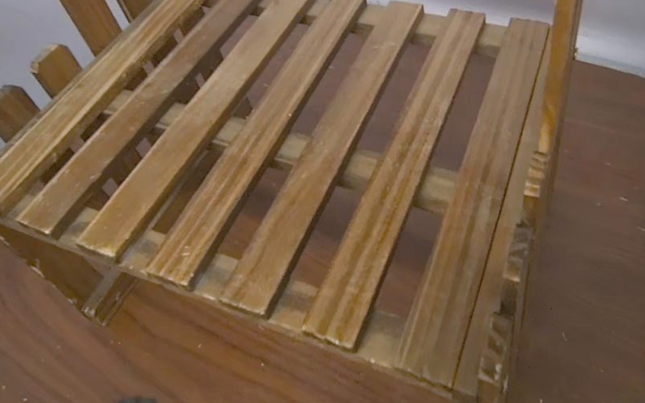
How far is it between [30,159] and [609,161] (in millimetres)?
403

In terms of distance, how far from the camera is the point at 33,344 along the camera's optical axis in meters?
0.449

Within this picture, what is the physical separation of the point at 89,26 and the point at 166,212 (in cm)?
15.2

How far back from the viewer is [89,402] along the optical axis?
1.351ft

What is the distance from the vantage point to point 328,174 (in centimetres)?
27.2

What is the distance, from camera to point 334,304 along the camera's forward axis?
0.232m

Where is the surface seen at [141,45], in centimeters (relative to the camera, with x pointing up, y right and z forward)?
(9.8, -11.7, 35.9)

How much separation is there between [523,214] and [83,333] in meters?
0.354

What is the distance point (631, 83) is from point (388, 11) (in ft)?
0.855

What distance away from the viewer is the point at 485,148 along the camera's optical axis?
0.836ft

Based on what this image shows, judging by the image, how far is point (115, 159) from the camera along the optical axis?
12.12 inches

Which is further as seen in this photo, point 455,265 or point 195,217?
point 195,217

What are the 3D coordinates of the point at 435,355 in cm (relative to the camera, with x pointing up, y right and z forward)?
(-5.3, 4.5, 21.2)

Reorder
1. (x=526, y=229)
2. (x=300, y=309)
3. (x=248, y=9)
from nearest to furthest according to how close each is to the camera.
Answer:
(x=526, y=229), (x=300, y=309), (x=248, y=9)

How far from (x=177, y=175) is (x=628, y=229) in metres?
0.311

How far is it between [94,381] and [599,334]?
34.7cm

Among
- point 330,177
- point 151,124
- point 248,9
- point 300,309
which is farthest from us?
point 248,9

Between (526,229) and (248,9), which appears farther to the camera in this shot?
(248,9)

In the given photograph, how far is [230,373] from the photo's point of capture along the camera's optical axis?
1.305 feet

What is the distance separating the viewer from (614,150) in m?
0.414

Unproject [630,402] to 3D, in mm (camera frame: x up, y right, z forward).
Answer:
(-110, 185, 322)

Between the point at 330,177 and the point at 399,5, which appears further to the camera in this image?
the point at 399,5

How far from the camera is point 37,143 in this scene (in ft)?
1.062
